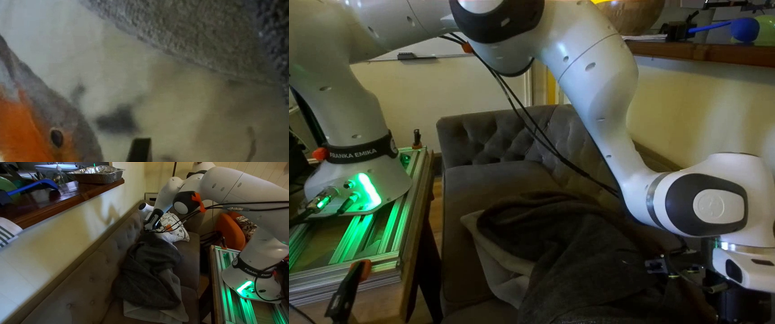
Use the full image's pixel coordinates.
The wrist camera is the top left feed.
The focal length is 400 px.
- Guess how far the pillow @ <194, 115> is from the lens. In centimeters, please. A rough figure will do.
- Approx. 19 centimeters
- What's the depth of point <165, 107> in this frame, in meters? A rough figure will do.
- Approx. 0.19 meters
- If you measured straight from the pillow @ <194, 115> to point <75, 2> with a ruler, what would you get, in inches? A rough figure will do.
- Approx. 3 inches
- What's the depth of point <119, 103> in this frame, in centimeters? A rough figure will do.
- Approx. 20 centimeters
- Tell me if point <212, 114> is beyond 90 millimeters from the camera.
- Yes
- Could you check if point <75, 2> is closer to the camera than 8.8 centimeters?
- No
